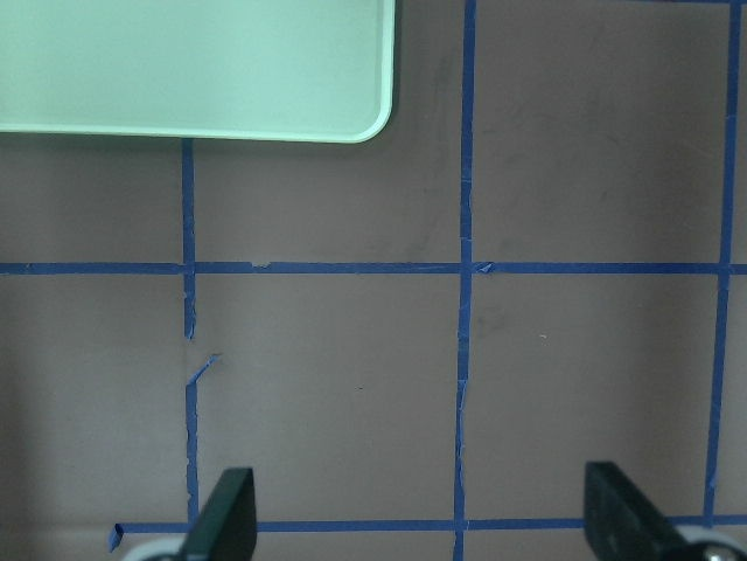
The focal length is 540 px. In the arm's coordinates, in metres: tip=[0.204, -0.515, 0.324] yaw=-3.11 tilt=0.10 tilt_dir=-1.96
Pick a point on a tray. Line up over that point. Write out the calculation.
Tray: at (188, 64)
Where the gripper would land: (378, 342)
Error right in the image ≈ -0.156 m
Error up in the image ≈ 0.242 m
Image right, in the arm's axes = (cos(yaw), sin(yaw)) = (cos(-3.11), sin(-3.11)) = (-1.000, -0.032)
Image up, in the arm's axes = (-sin(yaw), cos(yaw)) = (0.032, -1.000)
Move = error right × image right + error up × image up = -0.156 × (-1.000, -0.032) + 0.242 × (0.032, -1.000) = (0.164, -0.237) m
Goal = tip + move = (0.204, -0.515) + (0.164, -0.237) = (0.368, -0.752) m
Length of the move = √(0.164² + (-0.237)²) = 0.288 m
Lined up before the move (within 0.02 m)? 0.288 ≥ 0.02, so no
